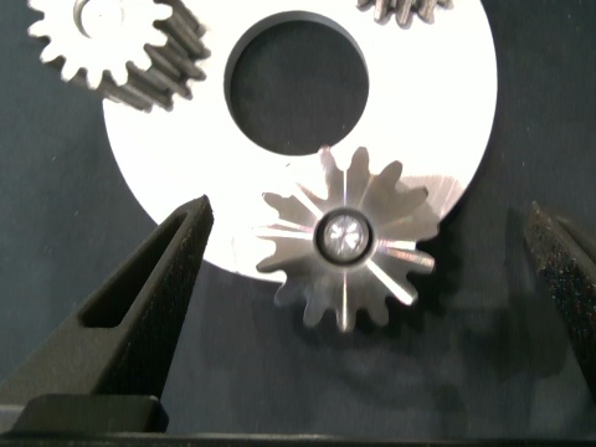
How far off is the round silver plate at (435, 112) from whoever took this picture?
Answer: 139 mm
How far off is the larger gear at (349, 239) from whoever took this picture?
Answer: 105 mm
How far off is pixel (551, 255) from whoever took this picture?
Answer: 102 mm
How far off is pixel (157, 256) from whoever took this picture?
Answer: 102 mm
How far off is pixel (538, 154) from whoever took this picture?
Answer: 139 mm
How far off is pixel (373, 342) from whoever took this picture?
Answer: 147 mm
